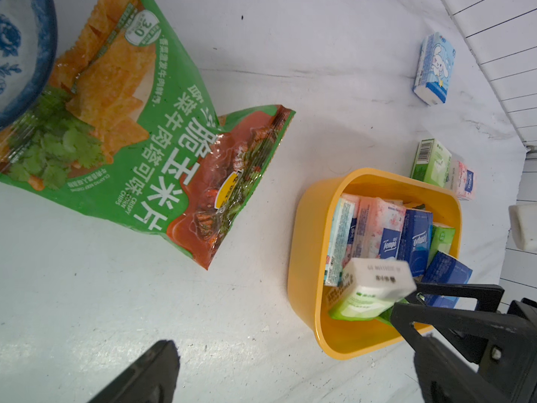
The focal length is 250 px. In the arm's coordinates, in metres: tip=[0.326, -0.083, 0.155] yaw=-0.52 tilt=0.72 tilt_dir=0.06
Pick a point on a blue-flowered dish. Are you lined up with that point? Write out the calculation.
Blue-flowered dish: at (0, 87)
Spot straight below the gripper: (197, 265)
Gap right in the picture ≈ -0.093 m
Gap up in the picture ≈ 0.104 m
Picture right, in the arm's axes = (cos(yaw), sin(yaw)) = (cos(-0.52), sin(-0.52)) = (0.868, -0.497)
Picture up, in the arm's axes = (-sin(yaw), cos(yaw)) = (0.497, 0.868)
Move = gap right × picture right + gap up × picture up = -0.093 × (0.868, -0.497) + 0.104 × (0.497, 0.868) = (-0.029, 0.136) m
Goal = tip + move = (0.326, -0.083) + (-0.029, 0.136) = (0.297, 0.053) m
Length of the move = √((-0.029)² + 0.136²) = 0.139 m
Lined up (within 0.02 m)? 0.139 ≥ 0.02, so no
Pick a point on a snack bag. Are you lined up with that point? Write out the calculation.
Snack bag: at (122, 147)
Spot straight below the gripper: (197, 265)
Gap right in the picture ≈ -0.044 m
Gap up in the picture ≈ 0.076 m
Picture right, in the arm's axes = (cos(yaw), sin(yaw)) = (cos(-0.52), sin(-0.52)) = (0.868, -0.497)
Picture up, in the arm's axes = (-sin(yaw), cos(yaw)) = (0.497, 0.868)
Move = gap right × picture right + gap up × picture up = -0.044 × (0.868, -0.497) + 0.076 × (0.497, 0.868) = (0.000, 0.088) m
Goal = tip + move = (0.326, -0.083) + (0.000, 0.088) = (0.326, 0.005) m
Length of the move = √(0.000² + 0.088²) = 0.088 m
Lined up (within 0.02 m)? 0.088 ≥ 0.02, so no
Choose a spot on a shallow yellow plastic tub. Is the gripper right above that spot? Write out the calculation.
Shallow yellow plastic tub: at (348, 339)
Spot straight below the gripper: (197, 265)
Gap right in the picture ≈ 0.133 m
Gap up in the picture ≈ -0.087 m
Picture right, in the arm's axes = (cos(yaw), sin(yaw)) = (cos(-0.52), sin(-0.52)) = (0.868, -0.497)
Picture up, in the arm's axes = (-sin(yaw), cos(yaw)) = (0.497, 0.868)
Move = gap right × picture right + gap up × picture up = 0.133 × (0.868, -0.497) + (-0.087) × (0.497, 0.868) = (0.072, -0.142) m
Goal = tip + move = (0.326, -0.083) + (0.072, -0.142) = (0.398, -0.225) m
Length of the move = √(0.072² + (-0.142)²) = 0.159 m
Lined up (within 0.02 m)? 0.159 ≥ 0.02, so no
